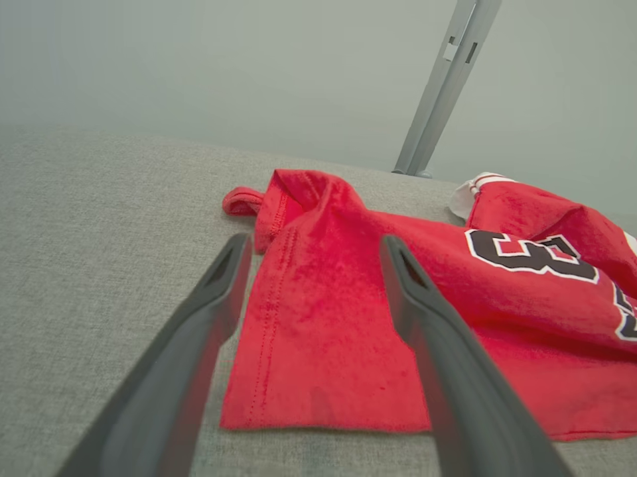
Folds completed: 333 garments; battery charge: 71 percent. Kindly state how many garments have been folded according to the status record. 333 garments
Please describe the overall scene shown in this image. A red garment bearing black markings outlined in white lies loosely spread on a grey, textured surface. Two dark, blurred gripper fingers extend into view from the bottom edge. Behind the surface are a plain pale background and a slanting grey metal post.
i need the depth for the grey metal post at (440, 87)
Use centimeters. 61.2cm.
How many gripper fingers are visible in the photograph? Two gripper fingers
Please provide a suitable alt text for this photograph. A red garment with black and white markings lies on a grey surface in front of a gripper.
